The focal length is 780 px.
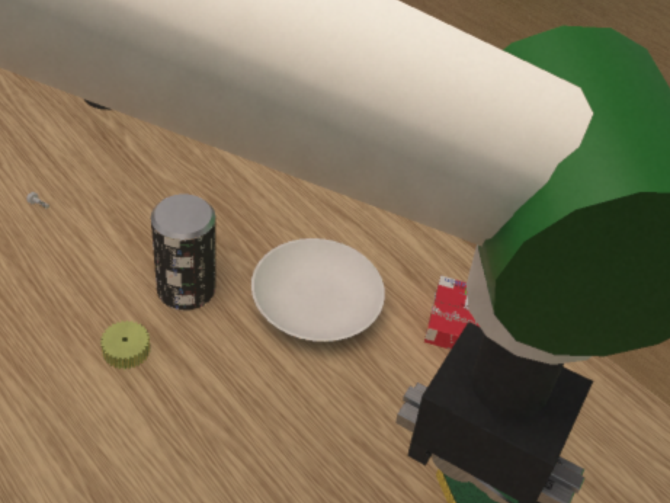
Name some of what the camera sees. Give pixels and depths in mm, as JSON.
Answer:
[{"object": "can", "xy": [183, 252], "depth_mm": 784}, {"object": "bowl", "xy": [317, 290], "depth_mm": 896}]

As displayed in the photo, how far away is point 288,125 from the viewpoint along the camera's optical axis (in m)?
0.240

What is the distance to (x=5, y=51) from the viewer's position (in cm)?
21.8

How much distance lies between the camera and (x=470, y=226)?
0.919ft

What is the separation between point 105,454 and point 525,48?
57.9cm

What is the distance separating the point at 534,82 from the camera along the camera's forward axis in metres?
0.270

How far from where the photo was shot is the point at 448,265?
95.1 cm

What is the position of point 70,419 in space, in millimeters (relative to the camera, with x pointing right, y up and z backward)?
(-259, -164, -752)

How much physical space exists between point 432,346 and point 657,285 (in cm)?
58.8

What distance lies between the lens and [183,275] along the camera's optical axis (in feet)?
2.657

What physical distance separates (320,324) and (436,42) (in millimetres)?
630

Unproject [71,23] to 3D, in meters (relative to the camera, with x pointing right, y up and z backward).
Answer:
(-0.072, 0.063, -0.211)

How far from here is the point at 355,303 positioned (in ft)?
2.908

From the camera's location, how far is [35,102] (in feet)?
3.532

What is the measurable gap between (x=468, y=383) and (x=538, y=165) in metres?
0.183
